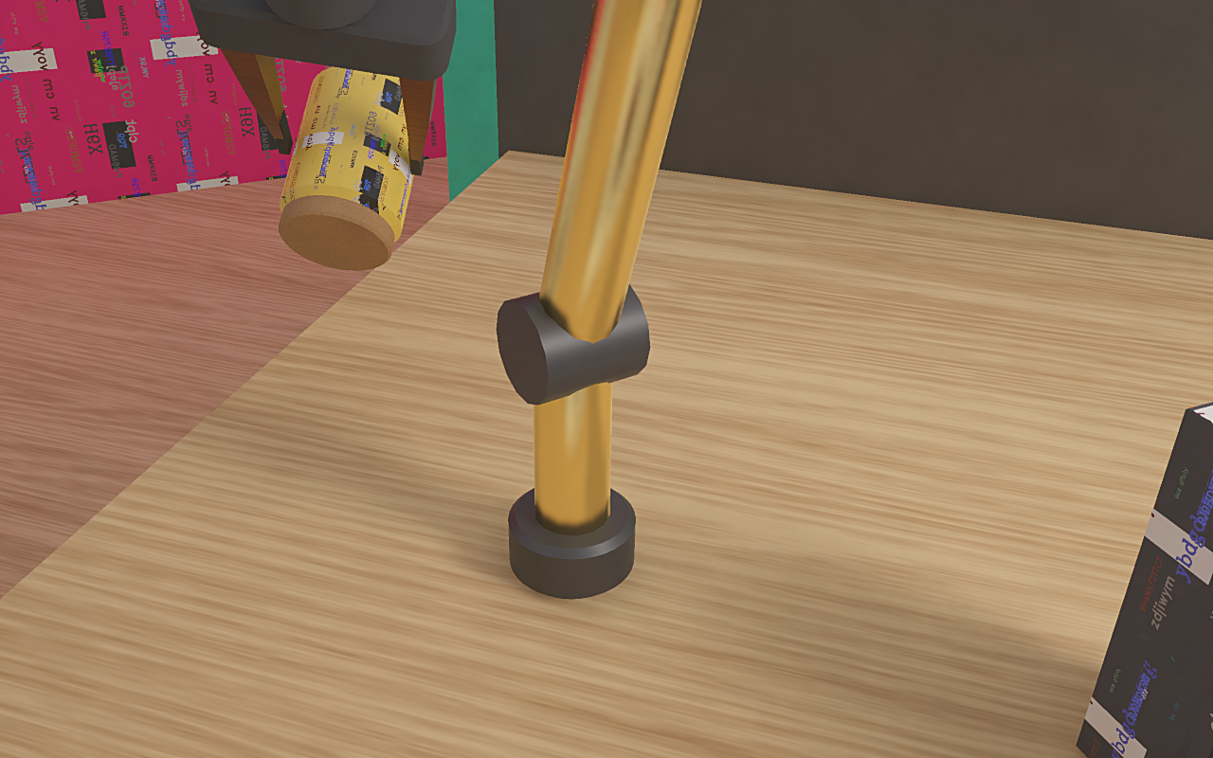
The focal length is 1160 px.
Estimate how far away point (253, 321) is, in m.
2.38
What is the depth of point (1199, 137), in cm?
100.9
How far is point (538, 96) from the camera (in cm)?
117.7
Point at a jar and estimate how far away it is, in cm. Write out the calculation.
Pixel: (348, 171)
Endpoints: (292, 156), (412, 183)
Size in pixels = sqrt((412 - 292)**2 + (183 - 156)**2) = 123 px
Real size ~ 8.0 cm
Depth = focal length * real size / size in pixels = 1160 * 8.0 / 123 = 75.4 cm
